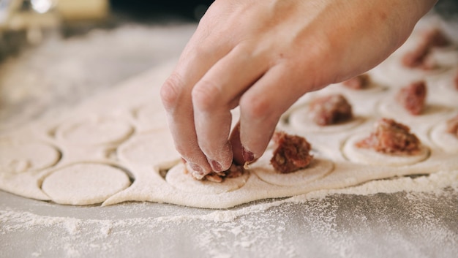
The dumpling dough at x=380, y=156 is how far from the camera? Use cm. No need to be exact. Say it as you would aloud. Forty-two centimetres.
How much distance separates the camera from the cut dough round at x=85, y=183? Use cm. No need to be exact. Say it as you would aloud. Forty centimetres.
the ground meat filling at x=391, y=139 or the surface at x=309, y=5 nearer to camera The surface at x=309, y=5.
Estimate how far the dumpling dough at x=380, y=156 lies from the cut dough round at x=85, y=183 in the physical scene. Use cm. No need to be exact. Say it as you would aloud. Nineteen centimetres.
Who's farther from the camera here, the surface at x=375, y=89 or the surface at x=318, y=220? The surface at x=375, y=89.
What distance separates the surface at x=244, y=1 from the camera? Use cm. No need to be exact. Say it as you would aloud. Thirty-four centimetres.
